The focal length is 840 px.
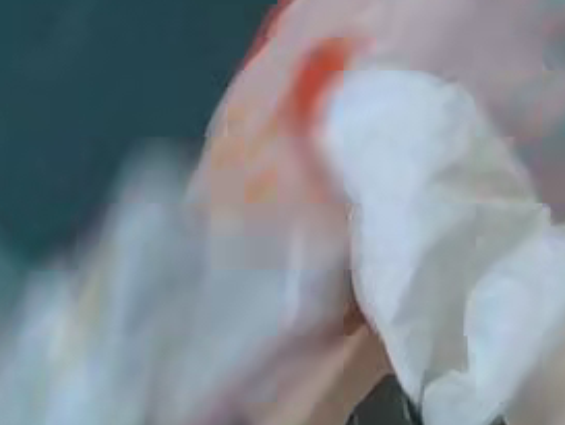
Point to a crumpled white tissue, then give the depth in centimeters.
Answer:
(458, 251), 10.2 centimeters

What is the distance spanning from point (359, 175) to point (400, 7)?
0.176 meters

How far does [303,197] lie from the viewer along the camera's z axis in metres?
0.339

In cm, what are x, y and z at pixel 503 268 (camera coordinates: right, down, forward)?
(2.7, 0.7, 10.1)

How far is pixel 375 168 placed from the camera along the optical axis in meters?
0.119

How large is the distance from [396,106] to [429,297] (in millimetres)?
41

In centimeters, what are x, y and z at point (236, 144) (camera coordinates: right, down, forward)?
(-2.0, -3.1, 39.0)

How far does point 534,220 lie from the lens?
106mm

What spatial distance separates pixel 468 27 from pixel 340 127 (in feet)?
0.449

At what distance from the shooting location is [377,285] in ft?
0.339

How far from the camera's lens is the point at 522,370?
0.087 metres

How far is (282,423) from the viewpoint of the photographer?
1.321ft

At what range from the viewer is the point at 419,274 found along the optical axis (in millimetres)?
99

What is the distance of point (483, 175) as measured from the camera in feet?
0.375
